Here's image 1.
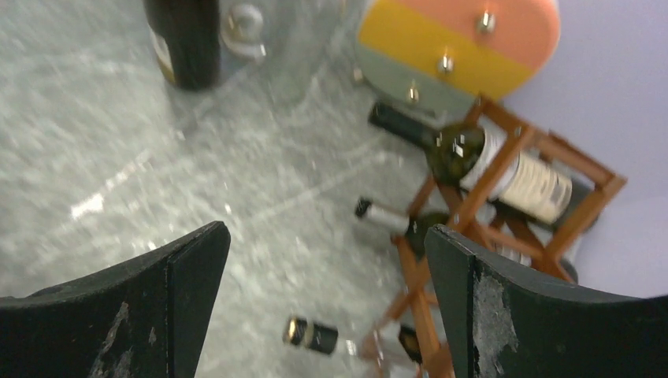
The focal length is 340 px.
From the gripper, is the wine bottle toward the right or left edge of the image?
Left

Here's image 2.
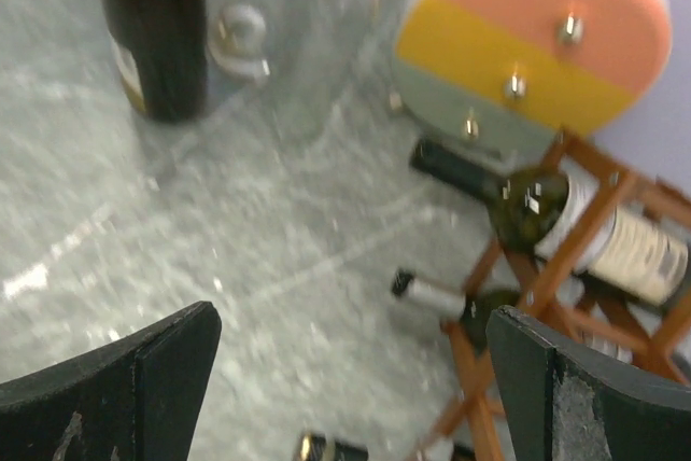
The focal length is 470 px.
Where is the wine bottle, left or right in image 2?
Left

